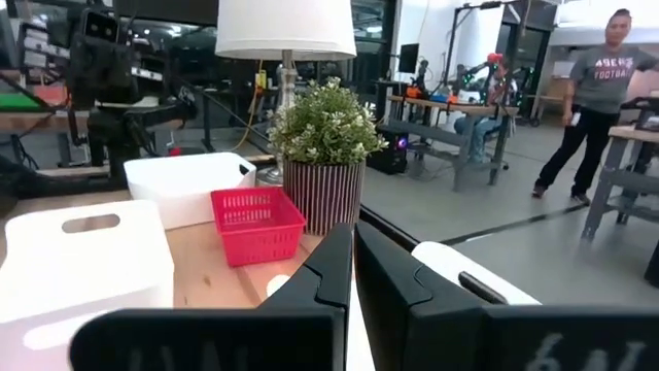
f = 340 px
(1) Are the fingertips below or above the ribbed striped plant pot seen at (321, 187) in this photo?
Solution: The fingertips appear below the ribbed striped plant pot seen at (321, 187) in the photo.
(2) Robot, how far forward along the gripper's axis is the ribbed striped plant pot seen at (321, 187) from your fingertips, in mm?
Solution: 365 millimeters or so.
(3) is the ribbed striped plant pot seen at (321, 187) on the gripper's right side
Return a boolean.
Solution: false
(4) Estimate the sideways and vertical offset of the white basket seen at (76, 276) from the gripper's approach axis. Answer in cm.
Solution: In the gripper's own frame, pointing the fingers straight at the white basket seen at (76, 276) calls for a shift of 30.6 centimeters left and 18.2 centimeters down.
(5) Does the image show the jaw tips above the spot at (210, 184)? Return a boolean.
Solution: False.
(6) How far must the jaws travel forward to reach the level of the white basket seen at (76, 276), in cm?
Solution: Looks like 23.3 centimeters.
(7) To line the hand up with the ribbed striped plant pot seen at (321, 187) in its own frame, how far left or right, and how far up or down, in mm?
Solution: Move the gripper 20 millimeters left and 119 millimeters down.
